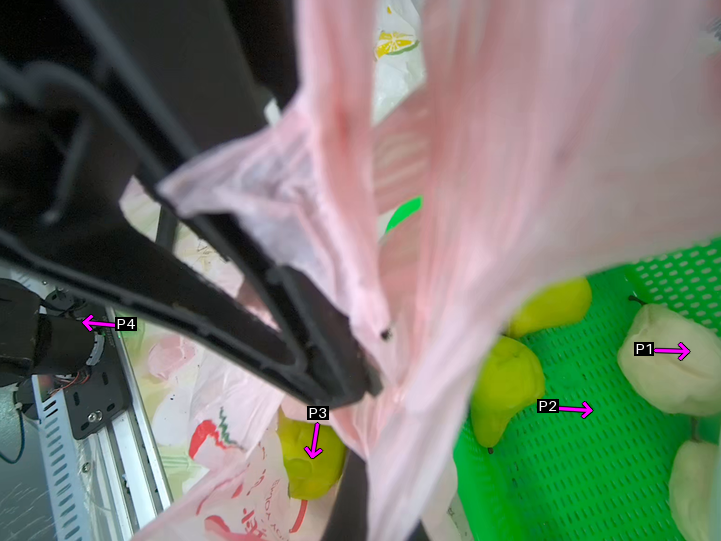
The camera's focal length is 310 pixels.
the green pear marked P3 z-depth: 27.0 cm.
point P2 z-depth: 29.0 cm.
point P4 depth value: 40.4 cm.
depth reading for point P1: 23.1 cm.
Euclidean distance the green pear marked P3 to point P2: 25.9 cm.
